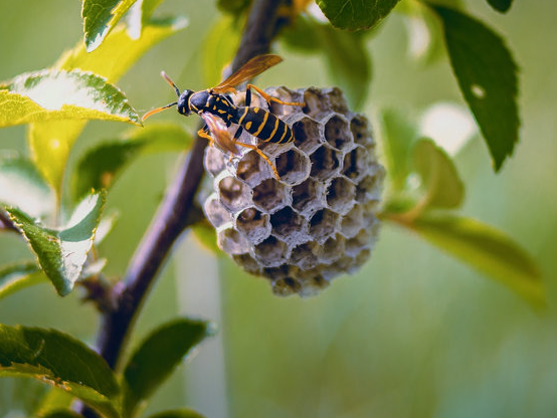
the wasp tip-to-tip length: 0.7 inches
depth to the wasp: 4.1 inches
